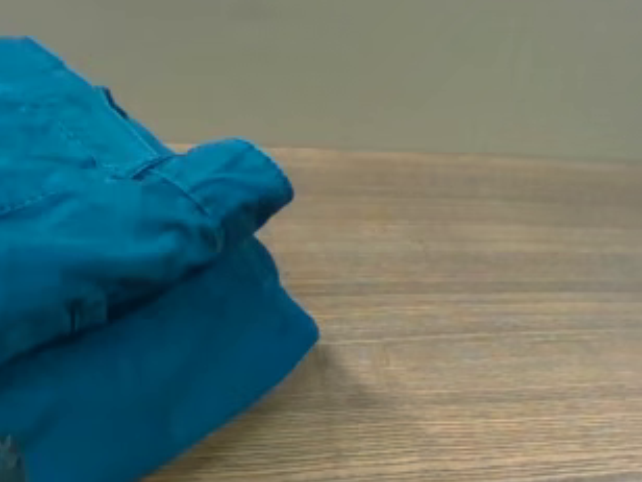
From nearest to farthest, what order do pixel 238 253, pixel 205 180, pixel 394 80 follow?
1. pixel 205 180
2. pixel 238 253
3. pixel 394 80

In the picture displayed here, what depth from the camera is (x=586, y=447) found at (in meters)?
0.339

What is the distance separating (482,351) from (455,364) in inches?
0.87

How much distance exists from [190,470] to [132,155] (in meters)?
0.141

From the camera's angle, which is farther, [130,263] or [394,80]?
[394,80]

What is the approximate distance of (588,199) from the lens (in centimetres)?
59.0

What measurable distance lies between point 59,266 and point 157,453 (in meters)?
0.085

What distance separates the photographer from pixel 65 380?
23.0cm

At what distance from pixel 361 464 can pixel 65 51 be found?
41.6cm

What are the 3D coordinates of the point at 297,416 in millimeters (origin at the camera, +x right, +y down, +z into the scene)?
(-12, 87, 341)

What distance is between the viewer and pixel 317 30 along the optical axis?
56.8 centimetres

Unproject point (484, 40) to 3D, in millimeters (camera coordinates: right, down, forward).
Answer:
(145, -178, 589)

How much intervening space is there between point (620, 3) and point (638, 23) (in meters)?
0.030

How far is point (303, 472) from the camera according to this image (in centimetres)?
31.1

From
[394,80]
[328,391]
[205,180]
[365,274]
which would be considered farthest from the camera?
[394,80]

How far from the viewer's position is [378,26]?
22.53 inches

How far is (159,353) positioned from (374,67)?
0.397 meters

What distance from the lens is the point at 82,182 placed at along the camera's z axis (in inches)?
9.54

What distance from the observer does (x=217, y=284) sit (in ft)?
0.962

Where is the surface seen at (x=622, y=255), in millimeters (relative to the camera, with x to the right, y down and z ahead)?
(232, 11, 508)

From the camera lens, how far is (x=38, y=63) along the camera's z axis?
35.5 cm

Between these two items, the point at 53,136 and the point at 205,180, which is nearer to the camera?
the point at 205,180

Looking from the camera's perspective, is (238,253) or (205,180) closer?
(205,180)
